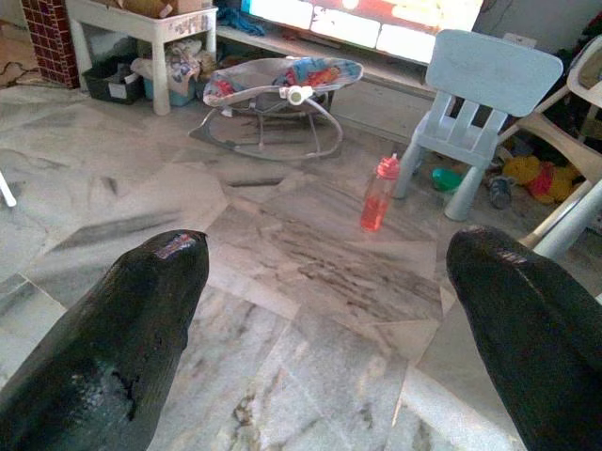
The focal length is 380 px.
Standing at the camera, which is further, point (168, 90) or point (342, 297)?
point (168, 90)

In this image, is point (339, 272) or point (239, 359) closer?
point (239, 359)

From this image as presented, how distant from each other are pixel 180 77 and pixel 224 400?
1.421m

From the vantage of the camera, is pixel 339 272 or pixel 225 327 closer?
pixel 225 327

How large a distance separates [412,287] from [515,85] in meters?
0.681

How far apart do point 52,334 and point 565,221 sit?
146.0cm

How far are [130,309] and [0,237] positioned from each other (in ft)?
4.165

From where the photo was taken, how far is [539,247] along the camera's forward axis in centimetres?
129.9

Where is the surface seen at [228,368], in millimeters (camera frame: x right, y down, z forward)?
(-167, 339, 866)

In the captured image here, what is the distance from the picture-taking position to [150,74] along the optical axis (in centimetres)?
170.6

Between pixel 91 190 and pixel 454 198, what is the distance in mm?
1282

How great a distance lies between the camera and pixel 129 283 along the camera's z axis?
0.230 ft

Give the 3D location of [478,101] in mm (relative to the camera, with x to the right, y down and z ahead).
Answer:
(565, -378, 1219)

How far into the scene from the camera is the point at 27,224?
110.5 centimetres

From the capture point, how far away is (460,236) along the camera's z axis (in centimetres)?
9.9

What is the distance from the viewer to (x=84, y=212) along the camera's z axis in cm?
117.4

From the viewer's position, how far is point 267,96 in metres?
1.489

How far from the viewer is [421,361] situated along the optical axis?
958mm

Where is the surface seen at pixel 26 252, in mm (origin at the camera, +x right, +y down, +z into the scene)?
(-740, 87, 1025)

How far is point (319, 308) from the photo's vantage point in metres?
1.032

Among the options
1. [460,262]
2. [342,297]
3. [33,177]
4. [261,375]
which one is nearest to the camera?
[460,262]

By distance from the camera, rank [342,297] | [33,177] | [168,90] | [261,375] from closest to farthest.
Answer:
[261,375] < [342,297] < [33,177] < [168,90]

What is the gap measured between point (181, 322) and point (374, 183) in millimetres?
1190
